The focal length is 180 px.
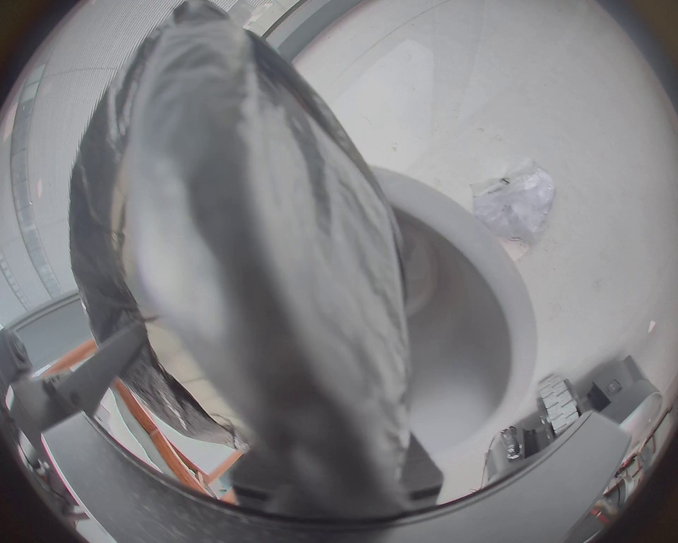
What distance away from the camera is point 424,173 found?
0.318m
